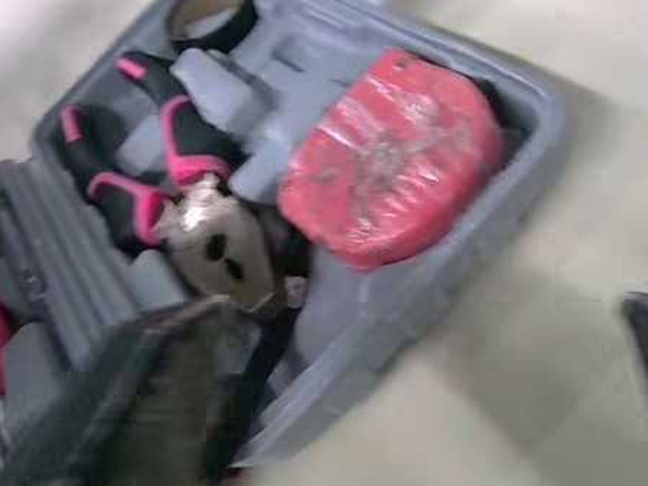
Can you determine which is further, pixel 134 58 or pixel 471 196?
pixel 134 58

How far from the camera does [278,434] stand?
13.0cm

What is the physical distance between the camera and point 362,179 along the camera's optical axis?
0.147 meters

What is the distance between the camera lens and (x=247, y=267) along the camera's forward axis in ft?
0.518

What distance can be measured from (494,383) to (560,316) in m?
0.023

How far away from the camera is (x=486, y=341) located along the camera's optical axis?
14.1 cm

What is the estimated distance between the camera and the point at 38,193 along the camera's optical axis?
0.237 m

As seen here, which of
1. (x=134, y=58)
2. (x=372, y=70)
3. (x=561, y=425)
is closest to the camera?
(x=561, y=425)

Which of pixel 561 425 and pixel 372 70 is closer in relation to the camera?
pixel 561 425

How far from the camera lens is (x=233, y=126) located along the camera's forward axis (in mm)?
194

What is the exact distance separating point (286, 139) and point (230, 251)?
41 mm

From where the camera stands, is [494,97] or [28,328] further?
[28,328]

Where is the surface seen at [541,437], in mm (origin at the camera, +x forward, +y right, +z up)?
(125, 49, -44)

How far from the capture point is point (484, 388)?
0.137 m

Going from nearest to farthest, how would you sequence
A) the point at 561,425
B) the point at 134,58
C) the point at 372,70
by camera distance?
the point at 561,425 → the point at 372,70 → the point at 134,58

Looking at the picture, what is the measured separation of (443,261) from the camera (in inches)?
5.20

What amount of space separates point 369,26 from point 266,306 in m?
0.098

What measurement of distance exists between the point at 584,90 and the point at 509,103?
2.7cm

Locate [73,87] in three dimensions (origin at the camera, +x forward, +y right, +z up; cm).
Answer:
(26.3, -10.9, 6.8)

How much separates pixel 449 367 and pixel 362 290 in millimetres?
29

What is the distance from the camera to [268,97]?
0.675 feet

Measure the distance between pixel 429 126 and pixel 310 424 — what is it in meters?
0.079

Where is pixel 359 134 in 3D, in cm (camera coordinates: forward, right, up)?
(15.6, 1.0, 2.9)
